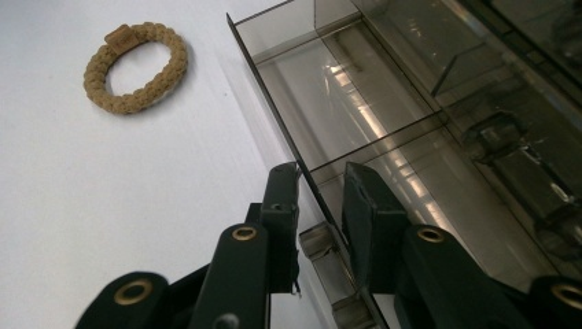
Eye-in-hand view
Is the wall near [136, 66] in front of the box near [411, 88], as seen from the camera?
no
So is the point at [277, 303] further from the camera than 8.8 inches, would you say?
no
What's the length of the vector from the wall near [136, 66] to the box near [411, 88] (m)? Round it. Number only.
0.15
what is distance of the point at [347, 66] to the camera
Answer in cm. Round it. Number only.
15
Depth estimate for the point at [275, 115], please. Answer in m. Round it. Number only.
0.14
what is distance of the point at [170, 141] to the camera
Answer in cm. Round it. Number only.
14
